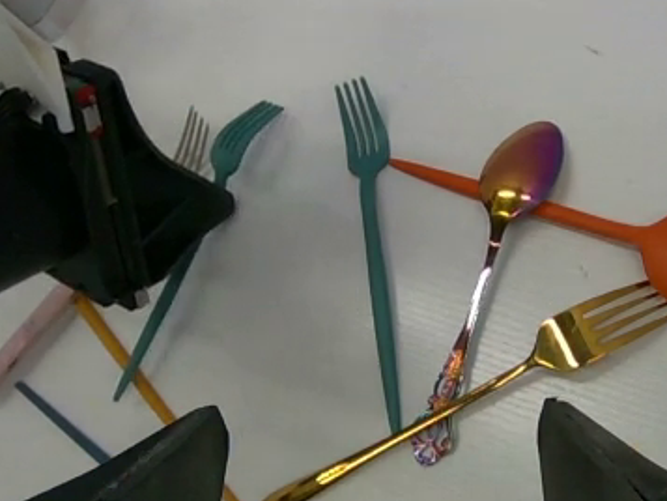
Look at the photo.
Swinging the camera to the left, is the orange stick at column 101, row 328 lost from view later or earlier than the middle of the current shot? later
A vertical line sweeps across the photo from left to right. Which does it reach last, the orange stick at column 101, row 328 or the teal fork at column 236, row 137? the teal fork
